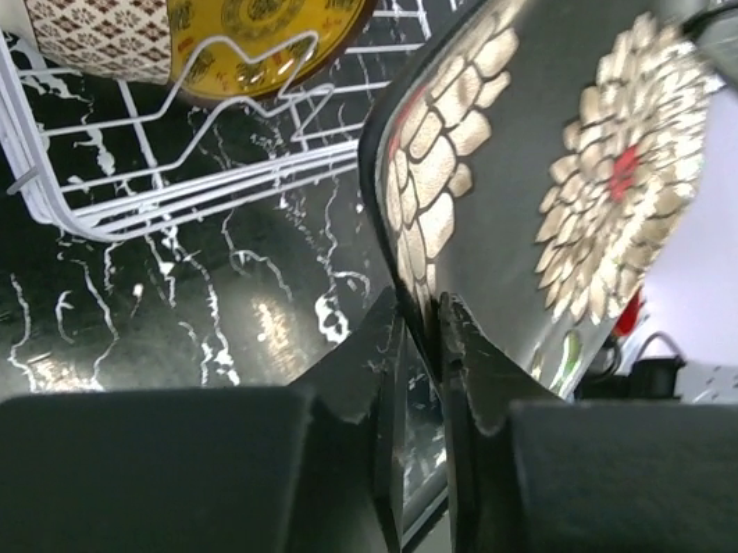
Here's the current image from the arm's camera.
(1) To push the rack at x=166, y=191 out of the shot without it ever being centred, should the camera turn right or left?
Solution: Right.
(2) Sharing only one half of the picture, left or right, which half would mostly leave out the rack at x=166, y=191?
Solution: Right.
